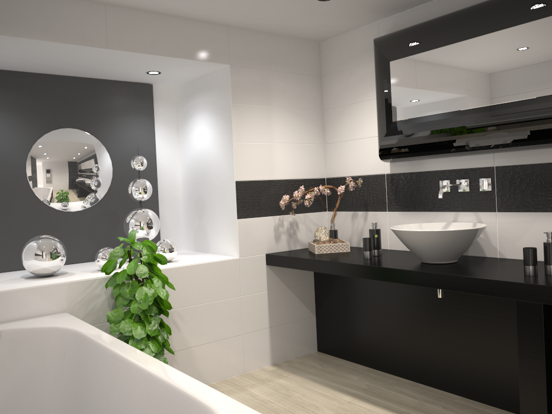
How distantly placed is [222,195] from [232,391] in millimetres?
1383

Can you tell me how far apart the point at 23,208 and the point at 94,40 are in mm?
1324

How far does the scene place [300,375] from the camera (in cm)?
376

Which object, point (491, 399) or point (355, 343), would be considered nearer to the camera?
point (491, 399)

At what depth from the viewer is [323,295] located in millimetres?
4186

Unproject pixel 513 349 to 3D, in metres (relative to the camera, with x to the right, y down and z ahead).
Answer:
(1.33, 0.80, 2.95)

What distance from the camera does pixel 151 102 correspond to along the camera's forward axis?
169 inches

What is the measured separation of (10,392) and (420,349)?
2.42 metres

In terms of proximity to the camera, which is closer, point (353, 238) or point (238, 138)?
point (238, 138)

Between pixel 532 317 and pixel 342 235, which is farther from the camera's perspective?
pixel 342 235

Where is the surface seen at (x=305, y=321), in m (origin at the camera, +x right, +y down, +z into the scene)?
(0.24, 0.91, 4.21)

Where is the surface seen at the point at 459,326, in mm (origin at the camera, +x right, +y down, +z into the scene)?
(1124, 733, 3222)

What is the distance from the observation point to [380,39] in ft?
11.6

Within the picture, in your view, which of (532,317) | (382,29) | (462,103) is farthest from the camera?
(382,29)

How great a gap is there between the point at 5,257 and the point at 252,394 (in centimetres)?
192

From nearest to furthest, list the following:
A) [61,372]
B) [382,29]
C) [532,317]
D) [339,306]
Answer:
1. [532,317]
2. [61,372]
3. [382,29]
4. [339,306]

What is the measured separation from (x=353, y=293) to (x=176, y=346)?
1.33 meters

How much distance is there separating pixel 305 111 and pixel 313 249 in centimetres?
114

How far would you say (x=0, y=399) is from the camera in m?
2.70

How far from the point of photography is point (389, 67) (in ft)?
11.3

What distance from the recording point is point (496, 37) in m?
2.83

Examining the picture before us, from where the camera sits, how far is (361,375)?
12.1ft

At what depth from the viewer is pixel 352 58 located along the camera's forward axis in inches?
159
